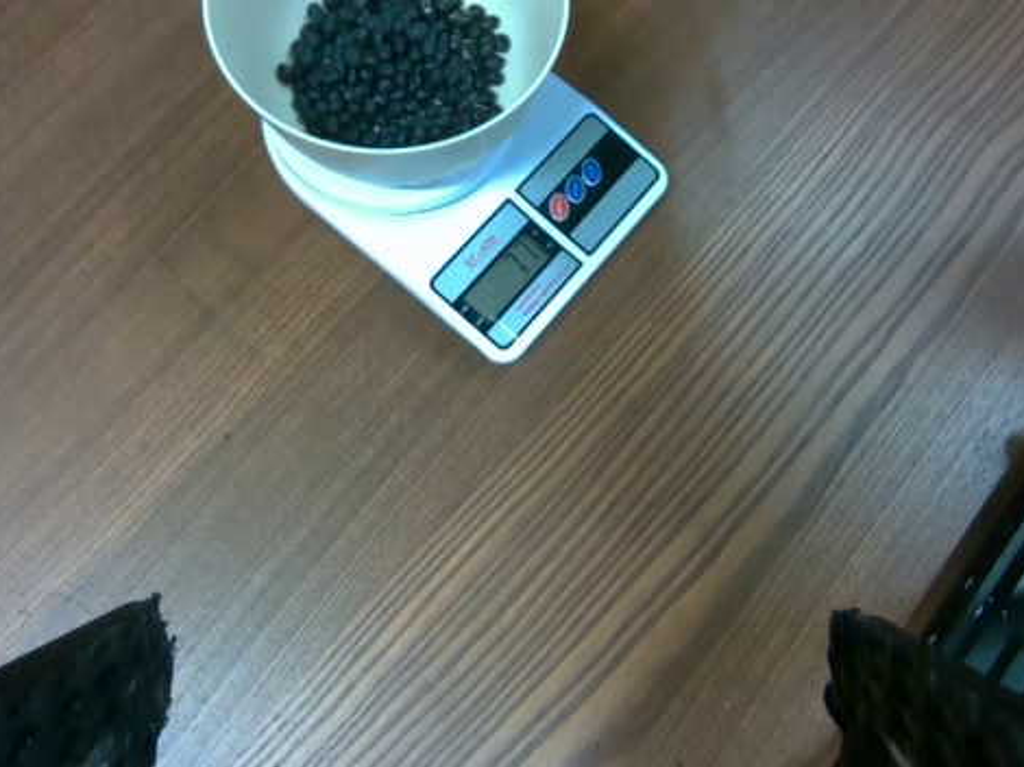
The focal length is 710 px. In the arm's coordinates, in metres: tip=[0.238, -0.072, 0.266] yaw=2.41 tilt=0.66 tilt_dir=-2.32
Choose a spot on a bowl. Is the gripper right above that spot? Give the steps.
Bowl: at (262, 33)
Where the gripper would land: (503, 569)
Gap right in the picture ≈ -0.127 m
Gap up in the picture ≈ 0.267 m
Picture right, in the arm's axes = (cos(yaw), sin(yaw)) = (cos(2.41), sin(2.41)) = (-0.744, 0.668)
Picture up, in the arm's axes = (-sin(yaw), cos(yaw)) = (-0.668, -0.744)
Move = gap right · picture right + gap up · picture up = -0.127 · (-0.744, 0.668) + 0.267 · (-0.668, -0.744) = (-0.084, -0.283) m
New position = tip + move = (0.238, -0.072) + (-0.084, -0.283) = (0.154, -0.355) m
Distance to move = √((-0.084)² + (-0.283)²) = 0.295 m
Lined up (within 0.02 m)? 0.295 ≥ 0.02, so no
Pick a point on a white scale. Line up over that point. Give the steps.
White scale: at (495, 240)
Where the gripper would land: (503, 569)
Gap right in the picture ≈ -0.006 m
Gap up in the picture ≈ 0.173 m
Picture right, in the arm's axes = (cos(yaw), sin(yaw)) = (cos(2.41), sin(2.41)) = (-0.744, 0.668)
Picture up, in the arm's axes = (-sin(yaw), cos(yaw)) = (-0.668, -0.744)
Move = gap right · picture right + gap up · picture up = -0.006 · (-0.744, 0.668) + 0.173 · (-0.668, -0.744) = (-0.111, -0.133) m
New position = tip + move = (0.238, -0.072) + (-0.111, -0.133) = (0.127, -0.205) m
Distance to move = √((-0.111)² + (-0.133)²) = 0.173 m
Lined up before moving (within 0.02 m)? 0.173 ≥ 0.02, so no
